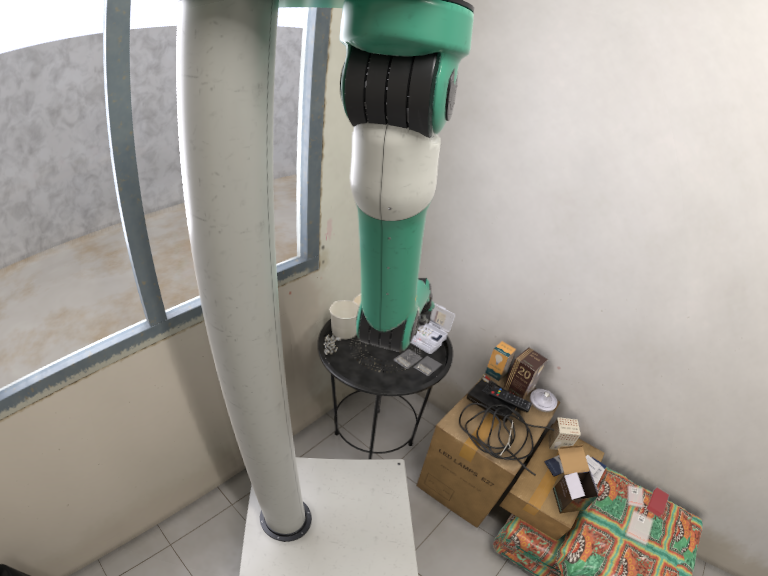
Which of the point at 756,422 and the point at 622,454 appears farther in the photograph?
the point at 622,454

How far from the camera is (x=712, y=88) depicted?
64.6 centimetres

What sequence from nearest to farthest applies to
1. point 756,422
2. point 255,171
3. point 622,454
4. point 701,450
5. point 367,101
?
point 367,101 < point 255,171 < point 756,422 < point 701,450 < point 622,454

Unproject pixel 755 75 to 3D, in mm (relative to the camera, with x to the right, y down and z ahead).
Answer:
(946, -541, 542)

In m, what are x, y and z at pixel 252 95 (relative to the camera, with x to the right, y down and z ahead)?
(-0.144, -0.210, 0.369)

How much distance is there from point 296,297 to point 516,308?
0.769 meters

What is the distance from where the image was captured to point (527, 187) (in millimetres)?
1139

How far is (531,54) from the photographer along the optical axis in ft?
3.121

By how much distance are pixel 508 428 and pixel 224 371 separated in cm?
98.7

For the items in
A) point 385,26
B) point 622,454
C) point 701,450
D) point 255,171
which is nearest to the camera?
point 385,26

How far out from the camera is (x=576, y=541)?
0.957 m

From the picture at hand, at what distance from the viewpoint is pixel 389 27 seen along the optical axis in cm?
31.6

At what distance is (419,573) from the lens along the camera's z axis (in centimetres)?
110.7

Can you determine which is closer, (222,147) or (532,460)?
(222,147)

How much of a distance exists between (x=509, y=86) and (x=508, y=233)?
0.487m

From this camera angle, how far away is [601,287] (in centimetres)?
108.3

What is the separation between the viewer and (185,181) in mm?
411

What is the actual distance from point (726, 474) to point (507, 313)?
1095 mm

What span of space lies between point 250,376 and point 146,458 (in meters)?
0.793

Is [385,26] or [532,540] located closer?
[385,26]

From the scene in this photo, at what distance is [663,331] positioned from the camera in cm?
97.6

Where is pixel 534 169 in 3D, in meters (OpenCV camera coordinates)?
(0.468, -0.369, 1.100)

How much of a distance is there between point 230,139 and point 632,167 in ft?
3.352
